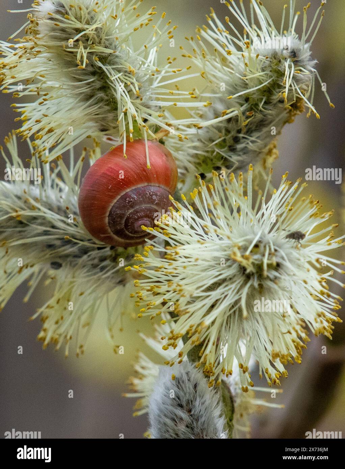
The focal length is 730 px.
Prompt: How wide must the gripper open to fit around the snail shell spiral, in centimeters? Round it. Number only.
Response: 2

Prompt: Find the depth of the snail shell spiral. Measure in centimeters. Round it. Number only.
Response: 12

